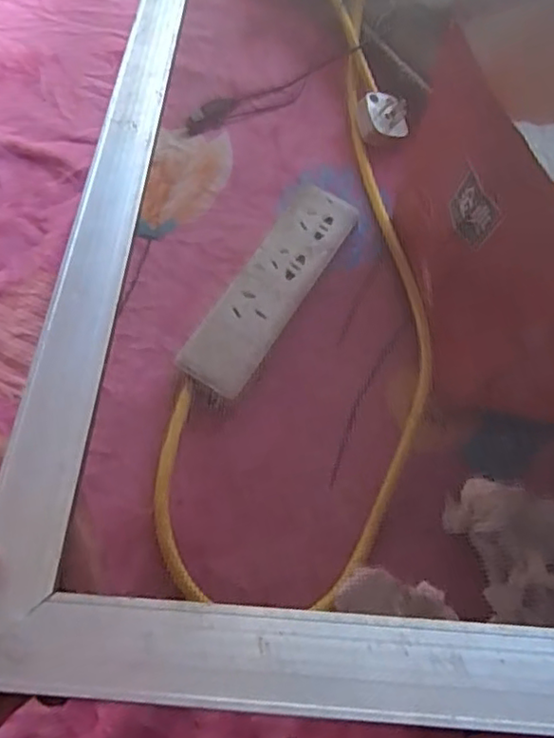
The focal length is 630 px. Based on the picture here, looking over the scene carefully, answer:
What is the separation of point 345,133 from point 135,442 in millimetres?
319

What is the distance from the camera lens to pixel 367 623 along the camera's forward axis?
0.661 feet

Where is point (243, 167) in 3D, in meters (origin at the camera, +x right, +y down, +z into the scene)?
(-0.030, -0.179, 0.538)

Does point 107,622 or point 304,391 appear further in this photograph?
point 304,391

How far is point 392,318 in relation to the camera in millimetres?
486

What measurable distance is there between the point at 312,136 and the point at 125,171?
0.296m

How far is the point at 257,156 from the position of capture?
0.543m

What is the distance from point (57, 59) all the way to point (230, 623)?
22.25 inches

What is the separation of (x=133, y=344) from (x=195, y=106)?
24.1cm

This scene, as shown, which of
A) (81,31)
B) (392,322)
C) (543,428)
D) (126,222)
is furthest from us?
(81,31)

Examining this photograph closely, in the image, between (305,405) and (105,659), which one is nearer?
(105,659)

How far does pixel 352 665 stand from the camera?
19.6 cm

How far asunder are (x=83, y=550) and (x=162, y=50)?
26.8cm

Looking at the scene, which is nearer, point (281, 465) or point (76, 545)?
point (76, 545)

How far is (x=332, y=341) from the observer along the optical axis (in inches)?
18.71

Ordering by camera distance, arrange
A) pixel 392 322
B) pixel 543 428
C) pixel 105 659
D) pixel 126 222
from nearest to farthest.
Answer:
1. pixel 105 659
2. pixel 126 222
3. pixel 543 428
4. pixel 392 322

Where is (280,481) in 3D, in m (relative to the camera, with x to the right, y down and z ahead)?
(0.003, 0.077, 0.449)

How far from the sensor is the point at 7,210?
522mm

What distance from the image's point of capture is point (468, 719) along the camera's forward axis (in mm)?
188

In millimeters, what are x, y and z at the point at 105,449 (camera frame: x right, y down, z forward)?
(-119, 54, 446)

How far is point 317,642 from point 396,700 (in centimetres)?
2.7

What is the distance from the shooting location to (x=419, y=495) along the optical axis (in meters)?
0.455

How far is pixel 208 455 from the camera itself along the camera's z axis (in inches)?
17.56
